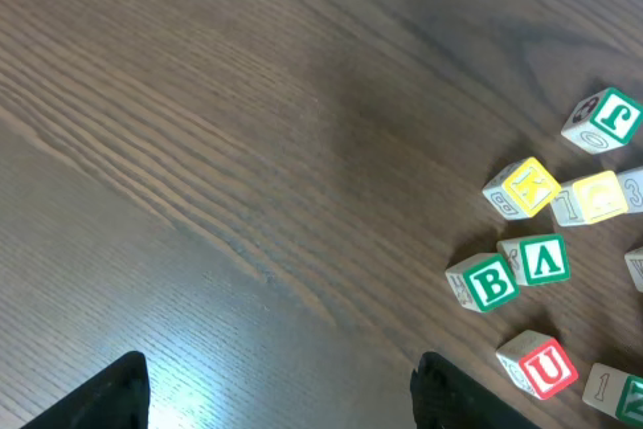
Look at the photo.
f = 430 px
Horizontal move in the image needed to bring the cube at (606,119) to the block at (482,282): left.
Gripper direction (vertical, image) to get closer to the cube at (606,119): up.
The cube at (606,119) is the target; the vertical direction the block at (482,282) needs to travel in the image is up.
